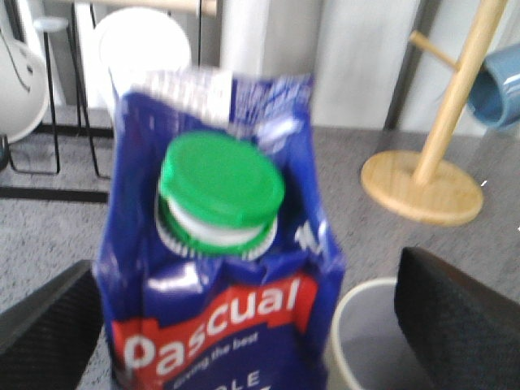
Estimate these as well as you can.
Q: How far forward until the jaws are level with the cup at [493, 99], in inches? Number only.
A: 11.2
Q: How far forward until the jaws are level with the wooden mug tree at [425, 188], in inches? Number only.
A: 12.2
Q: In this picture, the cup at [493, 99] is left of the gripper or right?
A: right
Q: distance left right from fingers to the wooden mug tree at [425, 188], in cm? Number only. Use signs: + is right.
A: 18.5
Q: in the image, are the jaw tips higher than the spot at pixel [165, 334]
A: yes
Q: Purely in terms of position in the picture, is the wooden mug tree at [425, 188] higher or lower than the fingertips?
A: higher
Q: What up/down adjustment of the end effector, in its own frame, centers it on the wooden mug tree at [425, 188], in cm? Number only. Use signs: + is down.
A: 9.3
